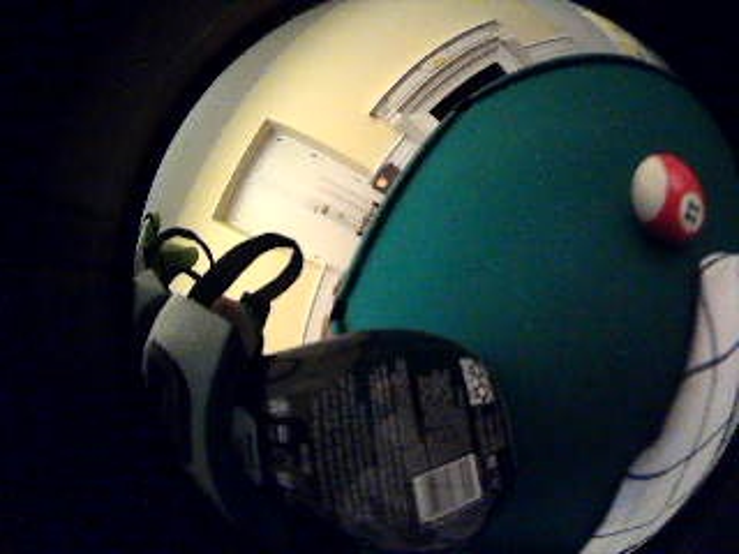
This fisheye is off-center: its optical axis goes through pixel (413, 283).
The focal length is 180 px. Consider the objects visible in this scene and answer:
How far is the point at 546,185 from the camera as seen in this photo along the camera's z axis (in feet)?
0.422

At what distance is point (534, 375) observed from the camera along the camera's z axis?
90mm

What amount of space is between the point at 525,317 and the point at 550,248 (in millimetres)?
59

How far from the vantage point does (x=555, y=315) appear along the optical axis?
3.74 inches

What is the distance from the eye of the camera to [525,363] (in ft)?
0.325

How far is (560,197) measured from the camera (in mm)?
114

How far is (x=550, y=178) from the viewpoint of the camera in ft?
0.410

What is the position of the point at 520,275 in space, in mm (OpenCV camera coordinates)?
(88, -6, 129)

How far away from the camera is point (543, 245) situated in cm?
11.8

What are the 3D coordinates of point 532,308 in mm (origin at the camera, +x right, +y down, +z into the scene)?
(87, 18, 111)

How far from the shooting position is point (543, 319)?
101 millimetres

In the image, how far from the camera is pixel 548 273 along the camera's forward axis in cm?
10.9

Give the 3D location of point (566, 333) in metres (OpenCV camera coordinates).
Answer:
(0.097, 0.032, 0.084)
